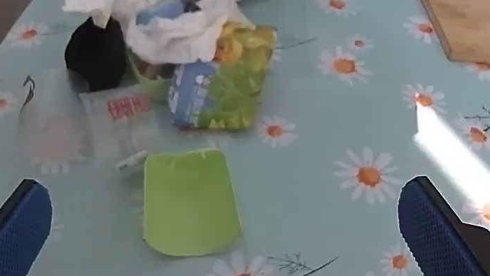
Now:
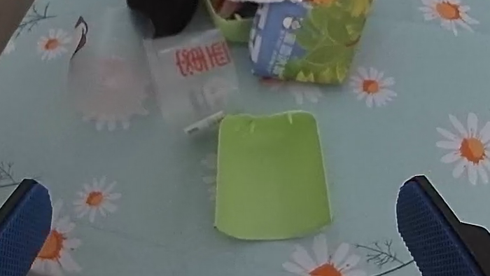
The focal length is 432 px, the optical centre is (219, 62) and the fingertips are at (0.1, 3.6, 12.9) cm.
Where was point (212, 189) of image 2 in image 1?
[140, 217]
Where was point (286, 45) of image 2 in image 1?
[199, 98]
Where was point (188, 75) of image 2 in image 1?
[118, 119]
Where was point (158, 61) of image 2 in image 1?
[93, 110]
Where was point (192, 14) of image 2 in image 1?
[121, 75]
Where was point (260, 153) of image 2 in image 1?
[180, 185]
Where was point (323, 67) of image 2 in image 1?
[231, 115]
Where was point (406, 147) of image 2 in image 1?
[307, 177]
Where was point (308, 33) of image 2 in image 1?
[217, 87]
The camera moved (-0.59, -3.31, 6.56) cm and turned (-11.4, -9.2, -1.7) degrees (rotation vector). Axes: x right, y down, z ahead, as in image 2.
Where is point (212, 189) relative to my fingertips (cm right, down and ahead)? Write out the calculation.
Match in image 1: (140, 217)
Lens distortion: too large to triangulate
Depth ≈ 30.4 cm
Right of the camera ≈ -0.5 cm
Down from the camera ≈ 9.2 cm
Offset = (right, down, depth) - fingertips = (-0.5, 9.2, 30.4) - (0.1, 3.6, 12.9) = (-0.6, 5.6, 17.5) cm
Is that point where the fingertips would close? no
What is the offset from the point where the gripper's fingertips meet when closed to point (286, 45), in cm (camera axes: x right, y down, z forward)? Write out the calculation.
Match in image 1: (199, 98)
Lens distortion: small
Corrected for the turn = (199, 98) rotated by (11.4, 9.2, 1.7) degrees = (269, 12)
Disparity in y = 12 - 45 = -33 px
Pixels from centre = 12 - 62 = -50 px
Depth = (focal length · move down - pixels from centre · move ahead) / disparity = (432 · (-3.31) - (-50) · 6.56) / (-33) = (-1429.92 - (-328)) / (-33) = -1101.92 / (-33) = 33.4 cm
Right of the camera = (x - centre x) · depth / focal length = (286 - 219) · 33.4 / 432 = 5.2 cm
Down from the camera = (y - centre y) · depth / focal length = (45 - 62) · 33.4 / 432 = -1.3 cm
Offset = (right, down, depth) - fingertips = (5.2, -1.3, 33.4) - (0.1, 3.6, 12.9) = (5.1, -4.9, 20.5) cm
Is that point where the fingertips would close? no
